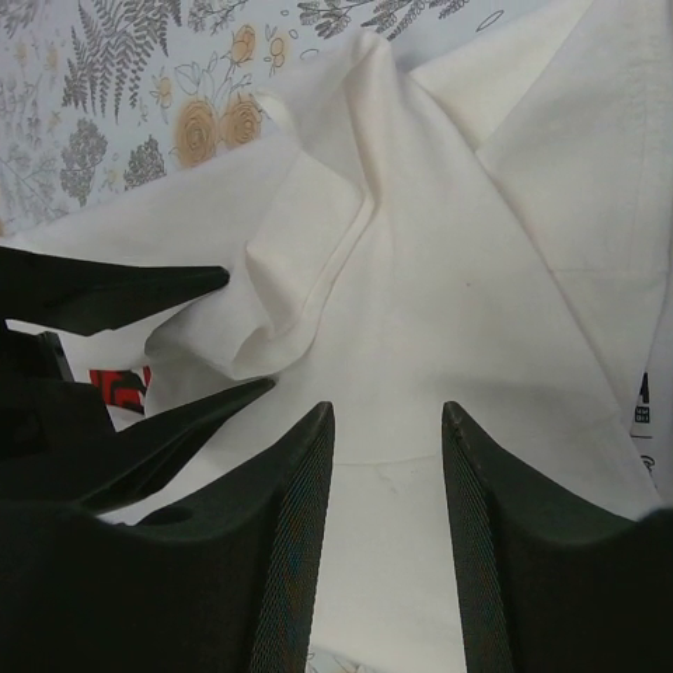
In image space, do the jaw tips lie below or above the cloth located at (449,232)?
below
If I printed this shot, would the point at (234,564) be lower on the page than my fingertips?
yes
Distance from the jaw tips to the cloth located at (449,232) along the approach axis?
3.3 inches
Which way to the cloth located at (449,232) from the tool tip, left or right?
right
